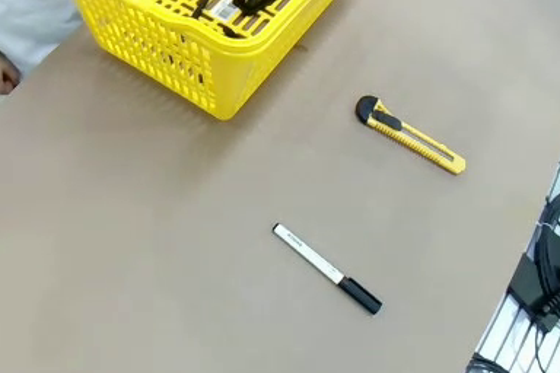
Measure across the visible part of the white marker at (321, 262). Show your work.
Real span: about 13.6 cm
Opposite edges: (275, 224), (378, 309)
Span in pixels = sqrt((378 - 275)^2 + (309 - 224)^2) = 134 px
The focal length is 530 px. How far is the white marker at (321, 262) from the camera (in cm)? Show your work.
Depth = focal length * real span / span in pixels = 530 * 13.6 / 134 = 53.8 cm
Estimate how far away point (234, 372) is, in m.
0.50
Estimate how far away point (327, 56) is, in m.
0.60
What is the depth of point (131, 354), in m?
0.50
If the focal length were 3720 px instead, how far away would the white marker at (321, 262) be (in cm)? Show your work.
Depth = focal length * real span / span in pixels = 3720 * 13.6 / 134 = 377.6 cm
